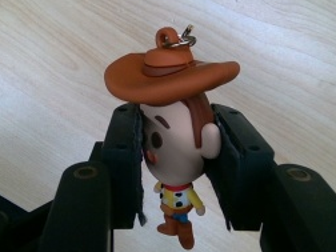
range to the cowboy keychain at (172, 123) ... 8.9 centimeters.
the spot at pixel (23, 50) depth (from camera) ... 24.0 centimeters.
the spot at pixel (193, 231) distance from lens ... 27.3 centimeters.
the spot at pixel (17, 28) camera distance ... 23.7 centimeters.
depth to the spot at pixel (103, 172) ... 7.2 centimeters.
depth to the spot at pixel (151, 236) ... 27.1 centimeters.
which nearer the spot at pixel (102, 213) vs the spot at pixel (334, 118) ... The spot at pixel (102, 213).
